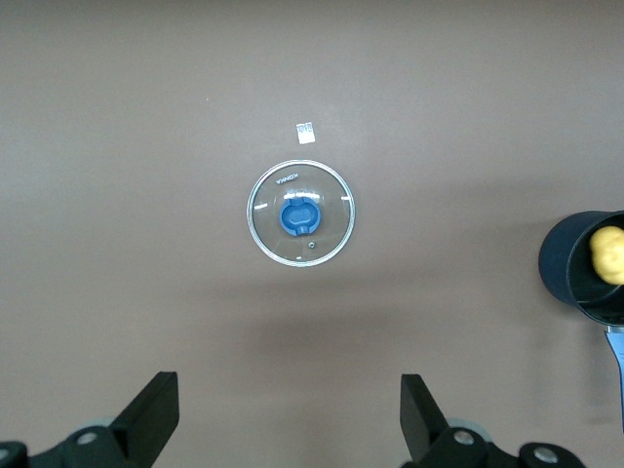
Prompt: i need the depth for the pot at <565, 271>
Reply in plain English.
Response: Looks like 541 mm.

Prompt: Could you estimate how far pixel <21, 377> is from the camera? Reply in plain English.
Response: About 656 mm.

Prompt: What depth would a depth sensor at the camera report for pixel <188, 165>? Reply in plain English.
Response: Its depth is about 609 mm.

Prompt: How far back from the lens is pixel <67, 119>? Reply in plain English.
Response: About 604 mm.

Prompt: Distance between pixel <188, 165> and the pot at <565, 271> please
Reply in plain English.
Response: Roughly 594 mm.

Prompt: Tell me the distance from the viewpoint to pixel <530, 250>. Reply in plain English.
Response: I'd estimate 615 mm.

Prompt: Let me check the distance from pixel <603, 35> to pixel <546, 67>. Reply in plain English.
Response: About 93 mm.

